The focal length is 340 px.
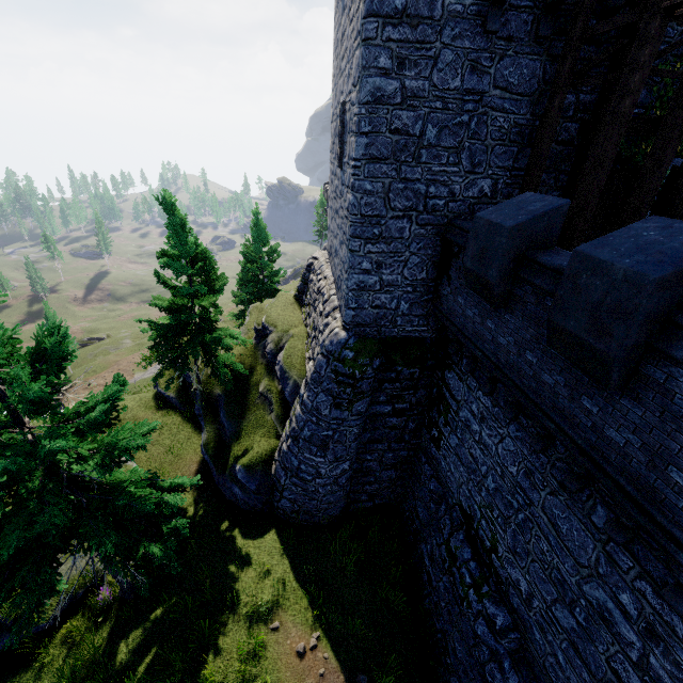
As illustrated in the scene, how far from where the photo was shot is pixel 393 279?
10.9m

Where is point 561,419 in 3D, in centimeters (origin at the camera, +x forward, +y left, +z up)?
(632, -408, -145)

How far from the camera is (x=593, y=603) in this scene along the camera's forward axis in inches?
253

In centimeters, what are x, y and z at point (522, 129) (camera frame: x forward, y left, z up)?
(915, -485, 567)

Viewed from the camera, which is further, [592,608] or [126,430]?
[126,430]

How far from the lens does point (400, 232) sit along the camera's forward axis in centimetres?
1018

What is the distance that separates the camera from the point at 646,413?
192 inches

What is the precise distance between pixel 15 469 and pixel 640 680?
37.0 ft

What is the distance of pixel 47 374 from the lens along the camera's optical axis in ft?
23.6

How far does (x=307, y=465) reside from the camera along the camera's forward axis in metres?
12.6

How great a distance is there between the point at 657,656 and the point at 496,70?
1208cm

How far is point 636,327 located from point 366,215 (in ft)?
23.3

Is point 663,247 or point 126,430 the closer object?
point 663,247

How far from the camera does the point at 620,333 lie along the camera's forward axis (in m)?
4.65

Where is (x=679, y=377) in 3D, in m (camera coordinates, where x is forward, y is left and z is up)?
(4.45, -4.40, -0.47)

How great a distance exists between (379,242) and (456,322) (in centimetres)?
328

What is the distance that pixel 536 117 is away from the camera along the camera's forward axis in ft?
29.7

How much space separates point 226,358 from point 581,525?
46.5 ft

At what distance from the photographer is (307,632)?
1030 centimetres

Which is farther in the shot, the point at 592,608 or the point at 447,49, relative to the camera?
the point at 447,49

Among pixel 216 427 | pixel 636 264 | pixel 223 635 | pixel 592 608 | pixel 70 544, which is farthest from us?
pixel 216 427

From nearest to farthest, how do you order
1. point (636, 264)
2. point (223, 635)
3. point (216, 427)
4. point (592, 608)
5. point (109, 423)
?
point (636, 264), point (592, 608), point (109, 423), point (223, 635), point (216, 427)

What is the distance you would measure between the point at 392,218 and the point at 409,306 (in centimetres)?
296
